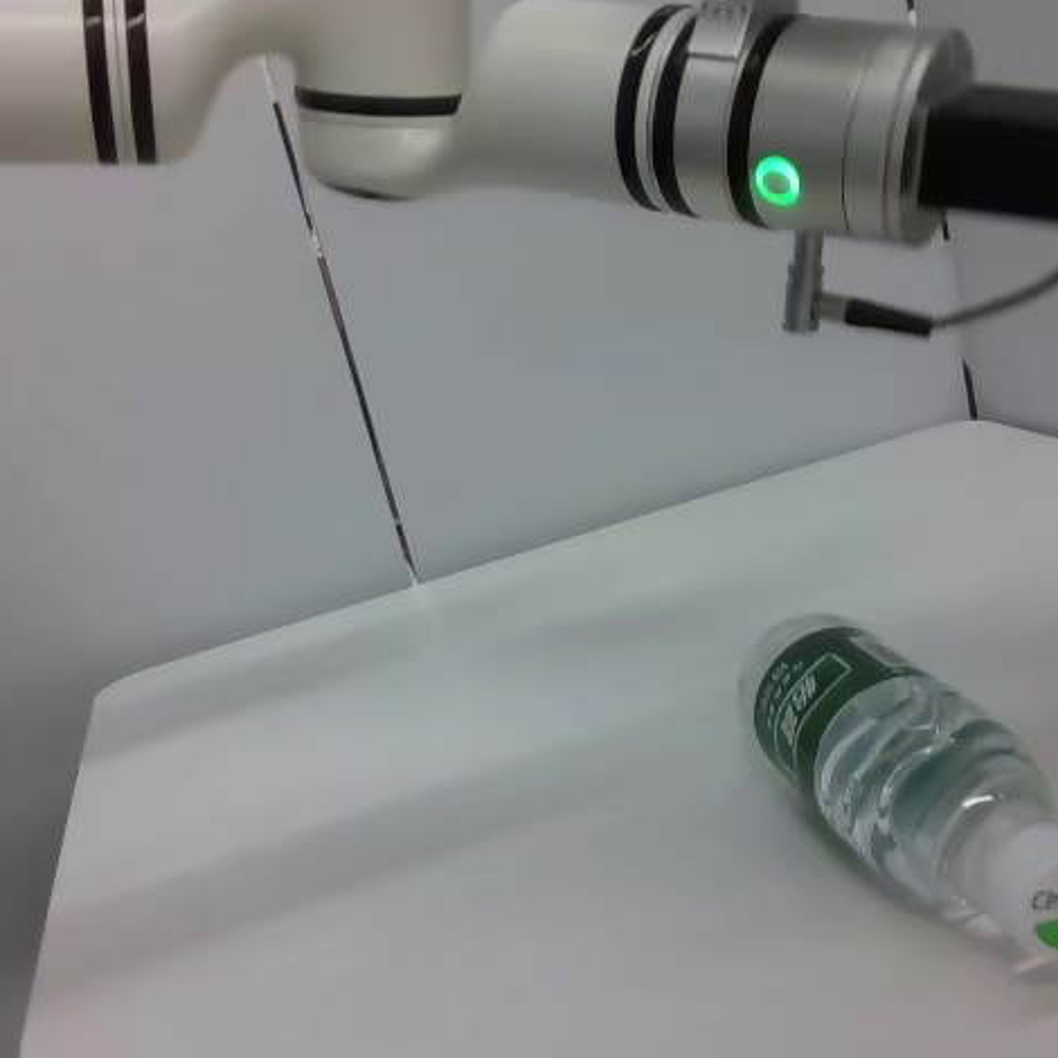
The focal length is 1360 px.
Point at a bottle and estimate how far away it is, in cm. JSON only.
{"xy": [908, 775], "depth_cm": 39.6}
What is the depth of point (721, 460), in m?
0.897
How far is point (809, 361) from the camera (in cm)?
89.9
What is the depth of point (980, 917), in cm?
40.0
